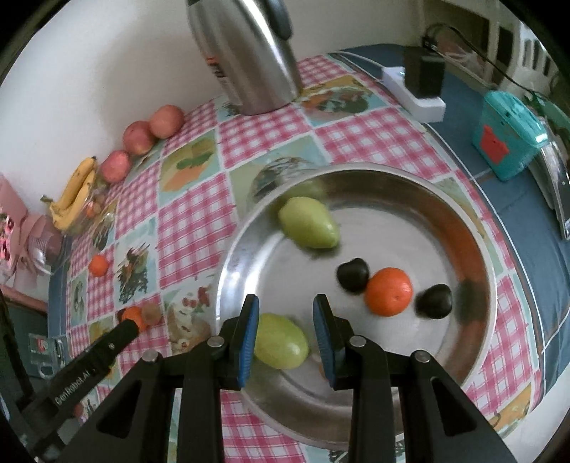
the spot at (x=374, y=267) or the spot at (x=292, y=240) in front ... The spot at (x=374, y=267)
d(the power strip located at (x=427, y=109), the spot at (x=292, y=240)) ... 9.0 inches
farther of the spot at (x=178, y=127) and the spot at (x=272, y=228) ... The spot at (x=178, y=127)
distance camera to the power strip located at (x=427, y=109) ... 7.2 inches
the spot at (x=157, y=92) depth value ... 12.0 inches
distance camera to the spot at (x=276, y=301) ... 7.2 inches
